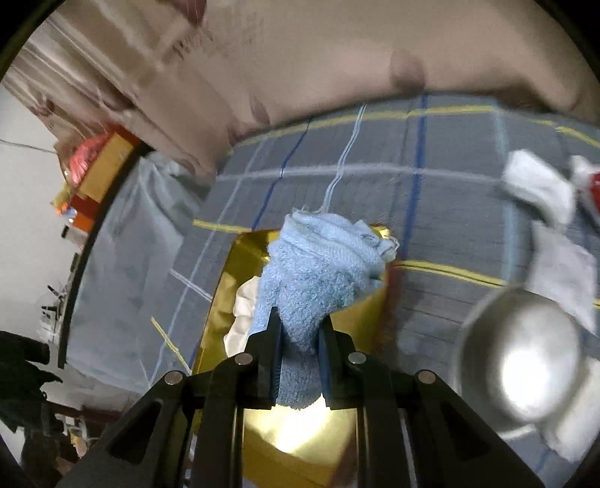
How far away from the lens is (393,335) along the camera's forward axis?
167 millimetres

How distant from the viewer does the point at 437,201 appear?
0.621ft

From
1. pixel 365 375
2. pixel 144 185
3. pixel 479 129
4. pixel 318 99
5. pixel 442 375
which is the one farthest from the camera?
pixel 144 185

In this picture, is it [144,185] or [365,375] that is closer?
[365,375]

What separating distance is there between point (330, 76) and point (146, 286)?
33.23 inches

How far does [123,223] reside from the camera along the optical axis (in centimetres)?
62.1

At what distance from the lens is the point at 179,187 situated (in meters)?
0.734

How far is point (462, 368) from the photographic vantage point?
122 millimetres

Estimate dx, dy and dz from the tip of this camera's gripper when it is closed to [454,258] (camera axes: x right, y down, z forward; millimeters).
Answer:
(130, -34, 34)

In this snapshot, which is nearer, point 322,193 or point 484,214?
point 484,214

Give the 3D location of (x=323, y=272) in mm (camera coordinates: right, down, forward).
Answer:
(11, 8, 106)

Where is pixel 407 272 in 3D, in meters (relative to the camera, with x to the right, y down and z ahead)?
(0.093, 0.015, 0.182)

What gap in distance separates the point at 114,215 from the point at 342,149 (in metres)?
0.753

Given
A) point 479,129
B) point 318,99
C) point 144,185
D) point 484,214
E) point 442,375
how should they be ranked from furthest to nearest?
point 144,185 > point 318,99 > point 479,129 > point 484,214 > point 442,375

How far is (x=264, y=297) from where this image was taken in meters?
0.121

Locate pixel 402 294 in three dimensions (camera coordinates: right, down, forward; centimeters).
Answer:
(8.6, 3.3, 17.8)

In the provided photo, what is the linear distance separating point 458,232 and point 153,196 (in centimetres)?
84.8

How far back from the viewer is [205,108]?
0.407m

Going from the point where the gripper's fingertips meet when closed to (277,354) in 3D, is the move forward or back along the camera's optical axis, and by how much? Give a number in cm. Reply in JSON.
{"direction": "back", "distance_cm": 4.4}

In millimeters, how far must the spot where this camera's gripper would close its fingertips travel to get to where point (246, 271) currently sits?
140

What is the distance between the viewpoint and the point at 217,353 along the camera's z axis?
0.226 meters

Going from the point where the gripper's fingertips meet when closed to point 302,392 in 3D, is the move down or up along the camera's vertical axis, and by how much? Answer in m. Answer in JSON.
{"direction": "down", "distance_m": 0.036}

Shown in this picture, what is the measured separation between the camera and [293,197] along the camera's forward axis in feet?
0.983

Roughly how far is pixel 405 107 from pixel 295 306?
1.022 feet

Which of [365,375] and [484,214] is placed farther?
[484,214]

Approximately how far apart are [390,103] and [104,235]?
0.866 meters

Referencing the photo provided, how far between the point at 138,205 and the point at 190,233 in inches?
17.20
